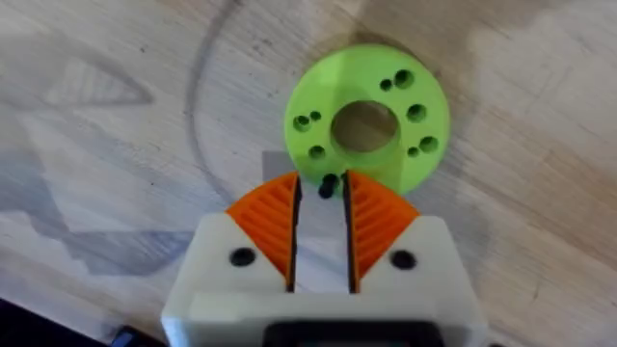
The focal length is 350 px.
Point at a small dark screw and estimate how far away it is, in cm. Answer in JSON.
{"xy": [327, 185], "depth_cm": 19.8}
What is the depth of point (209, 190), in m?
0.242
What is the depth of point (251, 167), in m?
0.230
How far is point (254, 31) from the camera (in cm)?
19.3
